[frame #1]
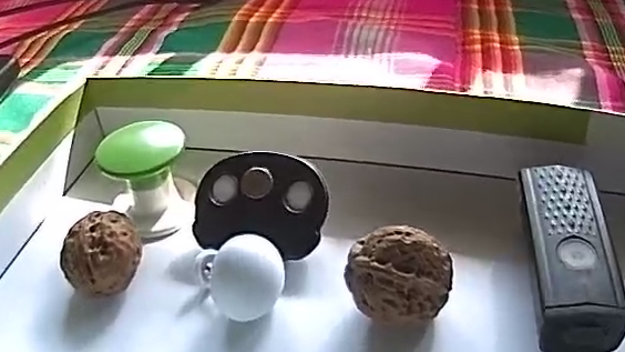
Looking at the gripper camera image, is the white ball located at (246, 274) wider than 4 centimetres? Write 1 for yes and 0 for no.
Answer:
0
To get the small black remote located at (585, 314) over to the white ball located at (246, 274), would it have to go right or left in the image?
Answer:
left
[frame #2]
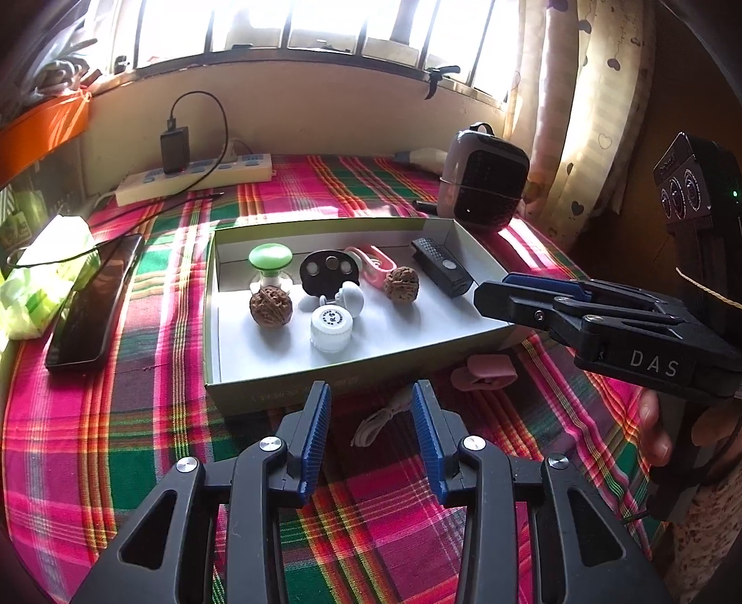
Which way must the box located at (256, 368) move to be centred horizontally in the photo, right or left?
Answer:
right
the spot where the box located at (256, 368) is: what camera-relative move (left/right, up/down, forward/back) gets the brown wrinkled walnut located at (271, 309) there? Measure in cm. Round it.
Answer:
1 to the left / 4 down / 1 back
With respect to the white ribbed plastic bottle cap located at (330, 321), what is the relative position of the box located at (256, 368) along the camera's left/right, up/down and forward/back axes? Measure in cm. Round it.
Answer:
5 to the left / 3 down / 1 back
